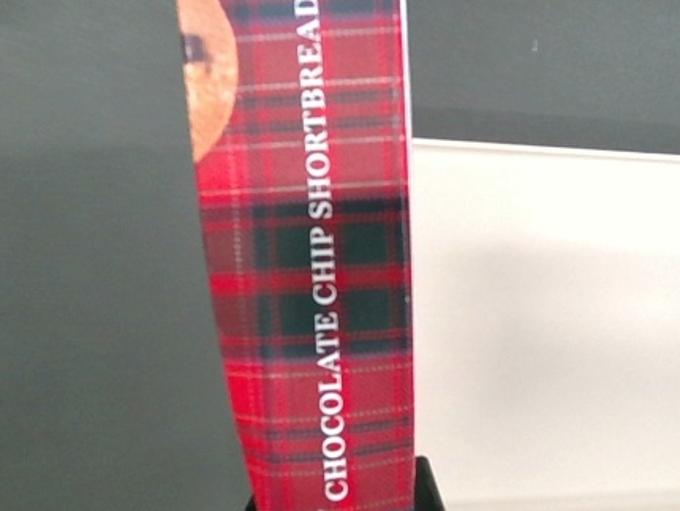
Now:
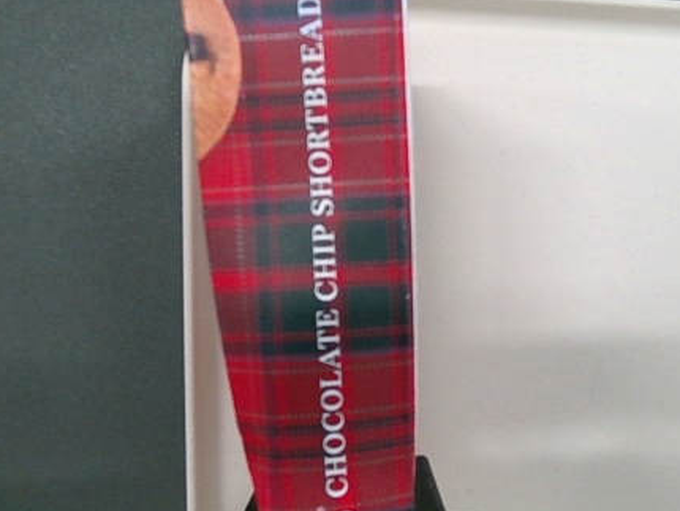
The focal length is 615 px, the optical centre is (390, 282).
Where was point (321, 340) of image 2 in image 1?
moved
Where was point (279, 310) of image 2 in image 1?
moved
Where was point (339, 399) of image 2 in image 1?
moved
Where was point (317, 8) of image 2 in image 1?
moved
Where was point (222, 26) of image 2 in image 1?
moved
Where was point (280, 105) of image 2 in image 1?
moved
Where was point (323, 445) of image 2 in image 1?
moved
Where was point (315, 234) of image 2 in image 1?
moved
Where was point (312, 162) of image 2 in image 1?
moved
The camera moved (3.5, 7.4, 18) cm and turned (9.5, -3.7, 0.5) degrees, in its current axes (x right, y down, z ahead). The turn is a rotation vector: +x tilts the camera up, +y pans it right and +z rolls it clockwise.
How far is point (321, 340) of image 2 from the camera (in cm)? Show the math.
Match in image 1: it moved, so can't triangulate
Depth by eye ≈ 11.2 cm
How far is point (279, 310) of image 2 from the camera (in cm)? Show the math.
Match in image 1: it moved, so can't triangulate
Depth by eye ≈ 11.0 cm
